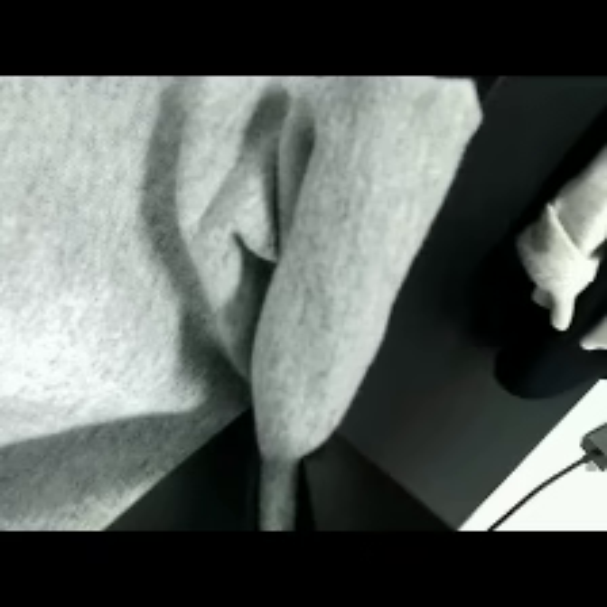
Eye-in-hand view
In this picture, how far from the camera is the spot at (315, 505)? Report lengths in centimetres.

Estimated at 14.2cm.

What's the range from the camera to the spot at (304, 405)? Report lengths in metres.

About 0.155m from the camera.

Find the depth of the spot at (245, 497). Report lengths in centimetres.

Maybe 14.9cm.

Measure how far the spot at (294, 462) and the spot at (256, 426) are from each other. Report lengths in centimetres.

Looks like 1.5cm.

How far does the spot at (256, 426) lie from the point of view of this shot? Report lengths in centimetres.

About 17.1cm.

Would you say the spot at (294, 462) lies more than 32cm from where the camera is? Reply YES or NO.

NO.

